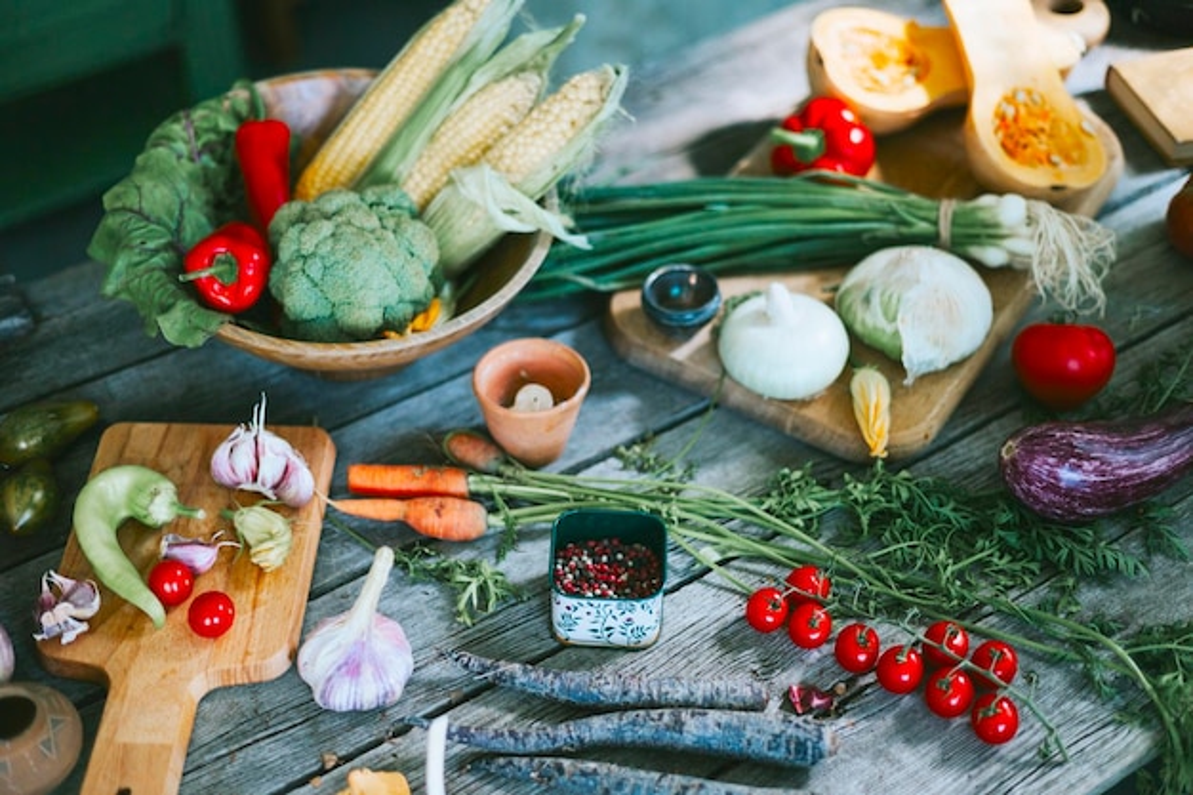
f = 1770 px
The corn cob at (x=473, y=107) and the green leafy vegetable at (x=174, y=214) are 181 millimetres apart.
Of the carrot at (x=664, y=733) and the corn cob at (x=473, y=107), the one nearer the lens is the carrot.
From the surface at (x=416, y=147) to the carrot at (x=664, y=733) it is 371 millimetres.
The corn husk at (x=502, y=206) has a depth from the camera of 970 millimetres.
